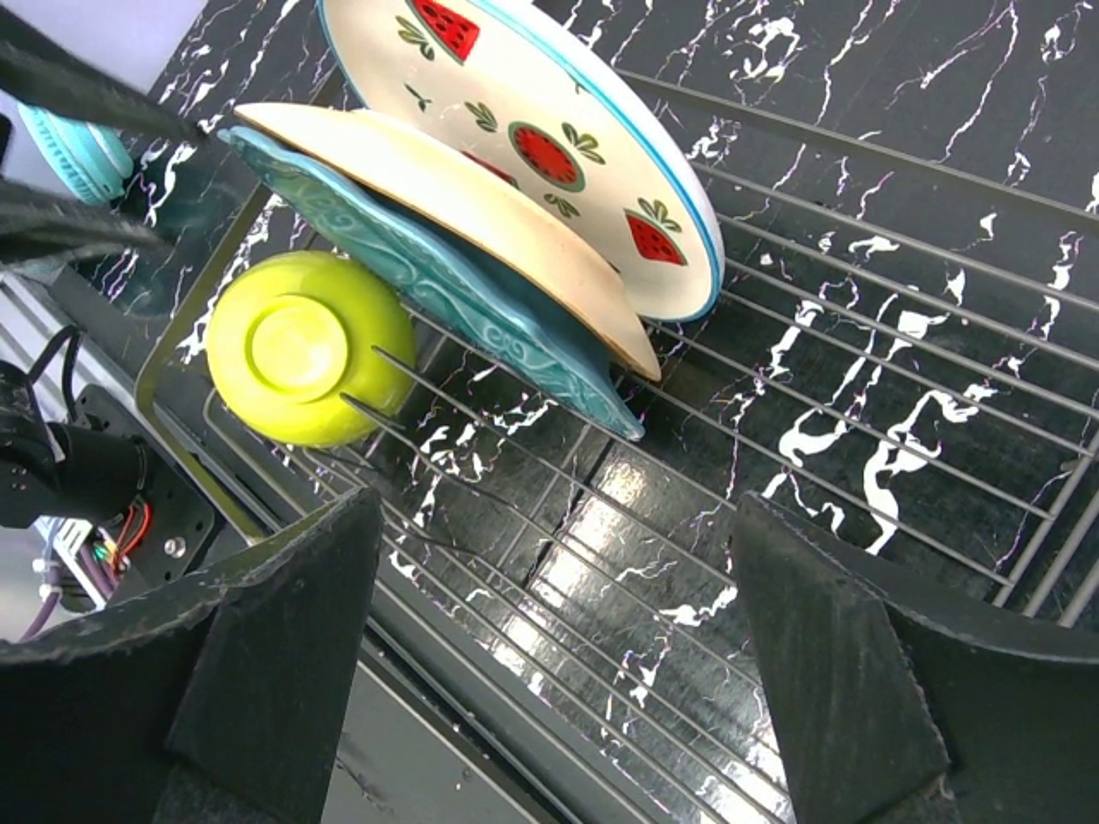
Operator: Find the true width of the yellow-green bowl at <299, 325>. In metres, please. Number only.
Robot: 0.101
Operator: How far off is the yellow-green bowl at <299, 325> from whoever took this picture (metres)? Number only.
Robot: 0.324
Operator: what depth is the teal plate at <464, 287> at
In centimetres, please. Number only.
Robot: 19.7
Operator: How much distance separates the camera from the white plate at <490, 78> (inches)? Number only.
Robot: 10.4
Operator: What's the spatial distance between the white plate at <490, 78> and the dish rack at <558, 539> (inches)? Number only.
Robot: 8.8
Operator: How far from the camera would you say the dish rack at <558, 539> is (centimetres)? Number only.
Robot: 36.0
